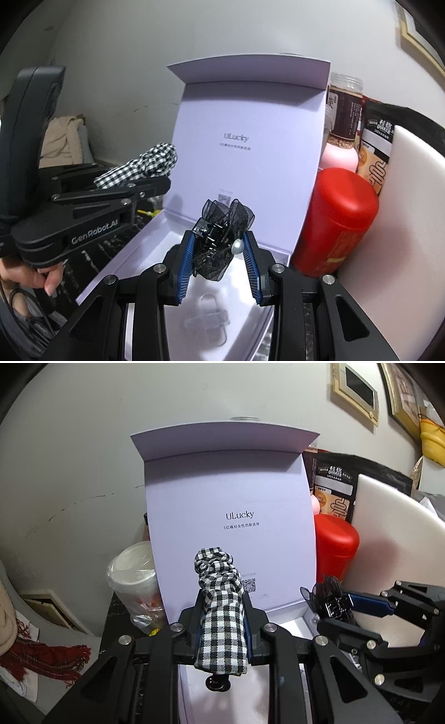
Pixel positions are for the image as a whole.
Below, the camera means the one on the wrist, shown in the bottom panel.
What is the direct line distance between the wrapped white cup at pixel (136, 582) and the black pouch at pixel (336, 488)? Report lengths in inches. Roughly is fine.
15 inches

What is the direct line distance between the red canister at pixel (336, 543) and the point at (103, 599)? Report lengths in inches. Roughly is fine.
26 inches

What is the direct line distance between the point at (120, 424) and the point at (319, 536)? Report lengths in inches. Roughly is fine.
17 inches

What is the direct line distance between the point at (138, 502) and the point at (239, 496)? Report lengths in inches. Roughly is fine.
10 inches

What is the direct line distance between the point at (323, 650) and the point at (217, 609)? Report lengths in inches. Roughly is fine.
2 inches

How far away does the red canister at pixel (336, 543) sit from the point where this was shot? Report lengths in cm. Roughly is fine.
20 centimetres

